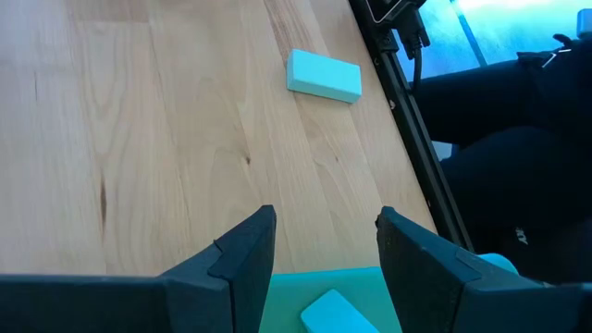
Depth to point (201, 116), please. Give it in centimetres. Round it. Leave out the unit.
21
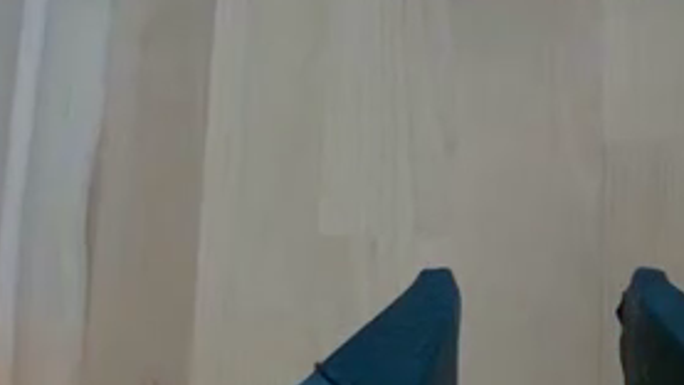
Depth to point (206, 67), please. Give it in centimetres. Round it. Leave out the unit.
30
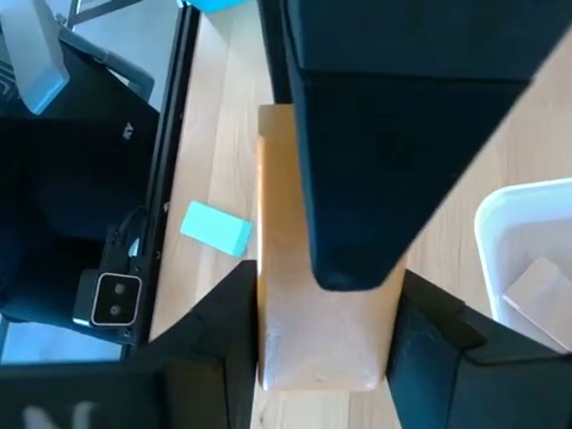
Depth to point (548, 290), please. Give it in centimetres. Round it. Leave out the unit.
20
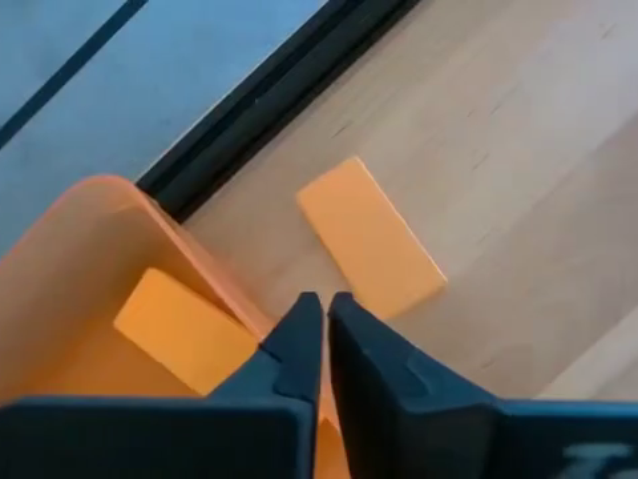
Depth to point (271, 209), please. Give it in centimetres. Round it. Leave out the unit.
20
